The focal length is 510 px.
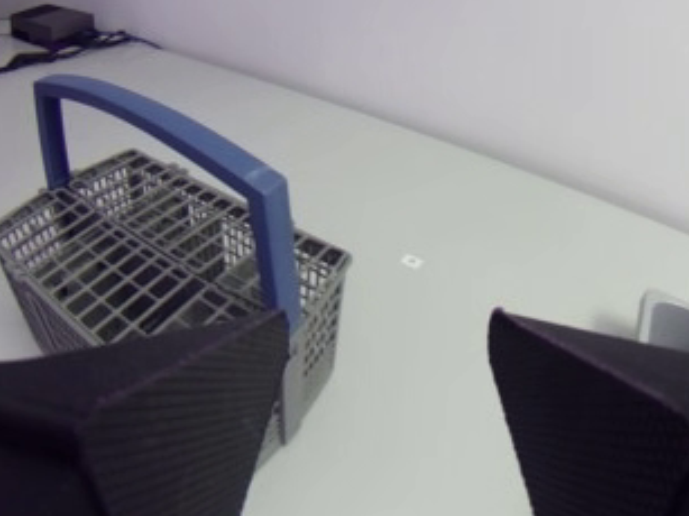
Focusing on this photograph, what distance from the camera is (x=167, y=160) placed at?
602 mm

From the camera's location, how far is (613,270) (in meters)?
0.508

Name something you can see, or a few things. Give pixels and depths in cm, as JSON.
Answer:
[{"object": "basket", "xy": [158, 261], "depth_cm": 29.4}]

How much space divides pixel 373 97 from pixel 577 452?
72.0 cm

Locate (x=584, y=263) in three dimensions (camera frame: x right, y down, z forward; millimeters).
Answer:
(260, 11, 514)

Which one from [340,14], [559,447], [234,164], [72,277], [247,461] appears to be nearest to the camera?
[559,447]

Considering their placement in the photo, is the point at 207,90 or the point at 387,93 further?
the point at 207,90

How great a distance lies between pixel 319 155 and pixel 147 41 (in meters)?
0.570

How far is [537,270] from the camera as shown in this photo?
1.647ft

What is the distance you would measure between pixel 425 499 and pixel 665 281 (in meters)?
0.383

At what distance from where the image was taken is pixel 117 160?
369mm

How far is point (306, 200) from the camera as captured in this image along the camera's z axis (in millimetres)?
561

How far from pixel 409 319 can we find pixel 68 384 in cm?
39.5

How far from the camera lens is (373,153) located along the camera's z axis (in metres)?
0.657

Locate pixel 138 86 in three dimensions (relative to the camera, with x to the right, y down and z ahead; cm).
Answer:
(-34.9, -27.3, 76.5)

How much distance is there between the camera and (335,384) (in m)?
0.382

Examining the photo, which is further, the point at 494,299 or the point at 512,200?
the point at 512,200

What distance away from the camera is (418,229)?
540 mm
